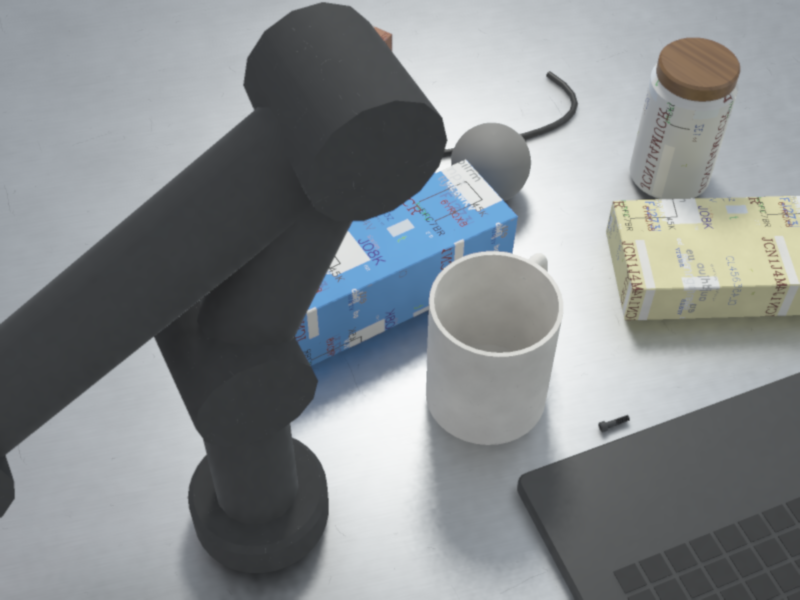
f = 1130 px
Seen from the camera, the jar at (684,118) lies at a depth of 87.6 cm.
Along the camera's viewing axis, the spot at pixel (709,251) is 86.8 cm out.
The distance from the camera to the ball at (495,157) comes out to 90.0 cm.
The picture puts the mug at (495,321) at a depth of 83.1 cm.
Out of the bolt at (612,423) and the spot at pixel (485,63), closest to the camera is the bolt at (612,423).
